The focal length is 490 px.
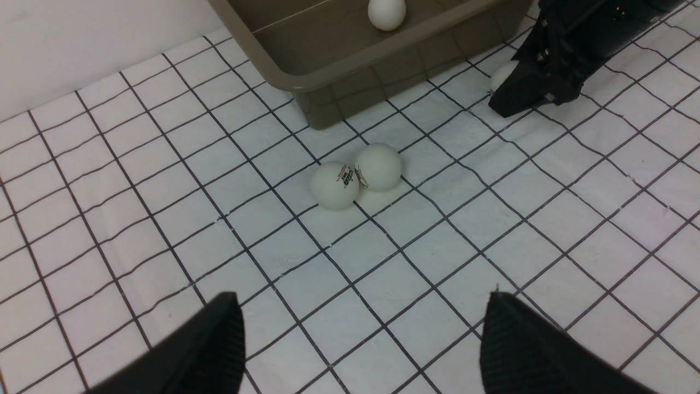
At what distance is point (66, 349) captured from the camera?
36.1 centimetres

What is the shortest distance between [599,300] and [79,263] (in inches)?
15.82

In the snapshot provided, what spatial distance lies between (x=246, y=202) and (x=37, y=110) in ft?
0.839

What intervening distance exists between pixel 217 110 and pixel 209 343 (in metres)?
0.425

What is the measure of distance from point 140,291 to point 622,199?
39.1cm

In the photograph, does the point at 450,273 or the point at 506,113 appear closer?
the point at 450,273

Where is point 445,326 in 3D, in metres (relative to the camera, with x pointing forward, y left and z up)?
(0.354, -0.066, -0.088)

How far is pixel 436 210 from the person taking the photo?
0.408m

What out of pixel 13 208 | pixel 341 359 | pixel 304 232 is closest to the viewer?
pixel 341 359

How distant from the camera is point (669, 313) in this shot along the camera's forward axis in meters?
0.351

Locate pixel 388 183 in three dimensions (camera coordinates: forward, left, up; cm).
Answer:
(40.5, -2.9, 1.6)

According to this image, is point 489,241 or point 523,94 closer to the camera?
point 489,241

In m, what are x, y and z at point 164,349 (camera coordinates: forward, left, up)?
(0.087, 0.033, -0.026)

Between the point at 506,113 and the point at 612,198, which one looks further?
the point at 506,113

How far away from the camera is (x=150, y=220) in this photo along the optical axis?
1.377 ft

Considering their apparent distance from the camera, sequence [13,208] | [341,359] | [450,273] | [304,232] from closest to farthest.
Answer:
[341,359], [450,273], [304,232], [13,208]

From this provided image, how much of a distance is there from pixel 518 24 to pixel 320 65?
198mm

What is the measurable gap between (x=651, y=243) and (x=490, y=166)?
0.136 metres

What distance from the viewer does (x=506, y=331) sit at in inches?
4.03

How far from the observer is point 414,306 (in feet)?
1.192

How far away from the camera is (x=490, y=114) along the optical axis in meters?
0.463

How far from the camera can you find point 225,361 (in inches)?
4.02

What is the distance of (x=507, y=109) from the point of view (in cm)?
44.0
